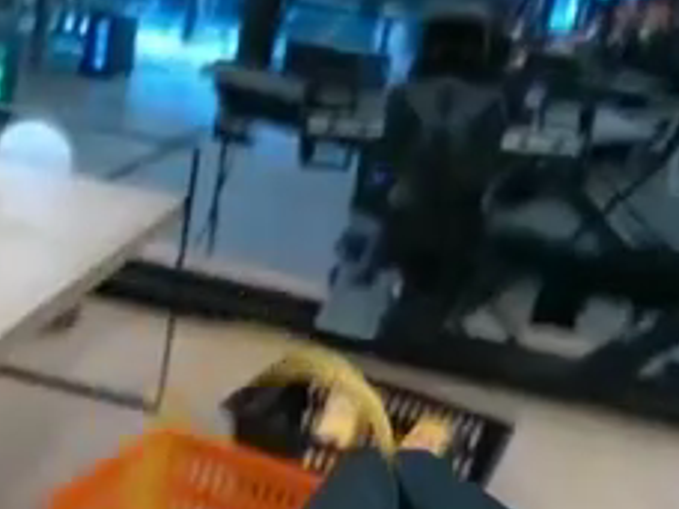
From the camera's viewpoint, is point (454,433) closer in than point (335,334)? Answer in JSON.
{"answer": true}
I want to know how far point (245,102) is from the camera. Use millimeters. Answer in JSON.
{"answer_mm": 1298}
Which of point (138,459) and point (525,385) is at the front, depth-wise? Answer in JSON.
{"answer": "point (138,459)"}
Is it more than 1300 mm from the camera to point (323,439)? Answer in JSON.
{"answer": false}
